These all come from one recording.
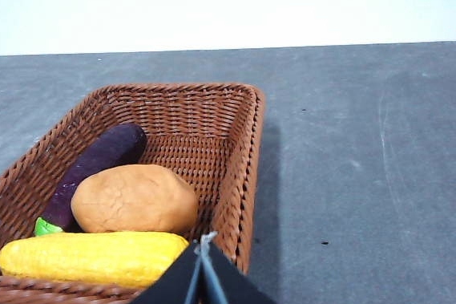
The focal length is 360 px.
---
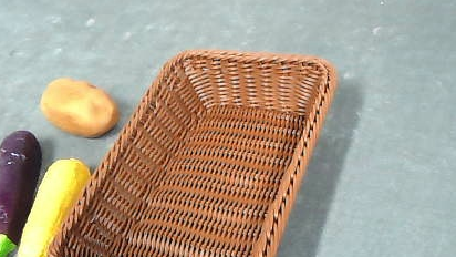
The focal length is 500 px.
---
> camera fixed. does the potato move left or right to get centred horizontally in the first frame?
right
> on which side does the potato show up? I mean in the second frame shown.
left
